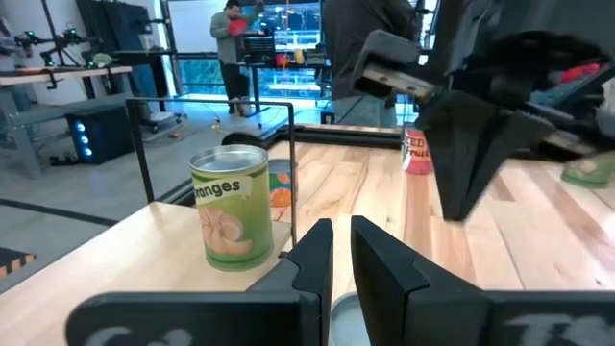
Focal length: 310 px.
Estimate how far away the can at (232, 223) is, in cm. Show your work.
True size ≈ 11.3 cm
Opposite edges: (228, 145), (235, 270)
Size in pixels = √((235 - 228)² + (270 - 145)²) = 125 px
Depth = focal length × true size / size in pixels = 310 × 11.3 / 125 = 28.0 cm
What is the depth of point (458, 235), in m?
0.402
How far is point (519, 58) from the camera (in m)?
0.190
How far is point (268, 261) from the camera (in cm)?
29.8
